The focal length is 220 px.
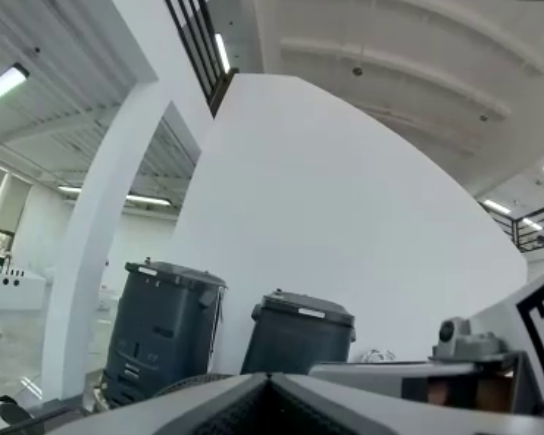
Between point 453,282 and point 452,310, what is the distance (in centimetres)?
28.5

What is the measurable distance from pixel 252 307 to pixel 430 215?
80.61 inches

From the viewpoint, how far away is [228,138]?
8.172ft

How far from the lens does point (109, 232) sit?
128.0cm

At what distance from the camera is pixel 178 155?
3079 millimetres

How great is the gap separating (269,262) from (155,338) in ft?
3.868

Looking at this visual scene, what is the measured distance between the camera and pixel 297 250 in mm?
1992

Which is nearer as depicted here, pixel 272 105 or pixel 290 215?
pixel 290 215

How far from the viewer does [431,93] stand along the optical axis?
4665 millimetres

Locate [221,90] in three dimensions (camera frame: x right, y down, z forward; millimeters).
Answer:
(-648, -1724, 2849)

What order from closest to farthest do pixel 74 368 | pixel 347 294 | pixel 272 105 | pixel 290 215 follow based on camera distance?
pixel 74 368 → pixel 347 294 → pixel 290 215 → pixel 272 105

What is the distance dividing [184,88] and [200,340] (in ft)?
6.894

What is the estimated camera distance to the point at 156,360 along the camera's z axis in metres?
0.934

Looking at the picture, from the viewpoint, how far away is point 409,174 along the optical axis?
2280 mm

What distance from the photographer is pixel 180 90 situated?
72.21 inches

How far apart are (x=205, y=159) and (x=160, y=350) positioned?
1.981 m

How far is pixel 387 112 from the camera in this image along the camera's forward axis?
18.549 feet

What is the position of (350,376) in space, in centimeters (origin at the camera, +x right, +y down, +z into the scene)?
(4.8, 9.2, 10.5)

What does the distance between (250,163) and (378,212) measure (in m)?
1.379

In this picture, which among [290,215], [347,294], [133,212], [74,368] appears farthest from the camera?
[133,212]

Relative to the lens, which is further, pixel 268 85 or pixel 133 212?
pixel 133 212

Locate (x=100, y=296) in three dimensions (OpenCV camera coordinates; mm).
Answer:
(-3923, 1623, 4020)

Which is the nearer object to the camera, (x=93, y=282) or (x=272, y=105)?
(x=93, y=282)
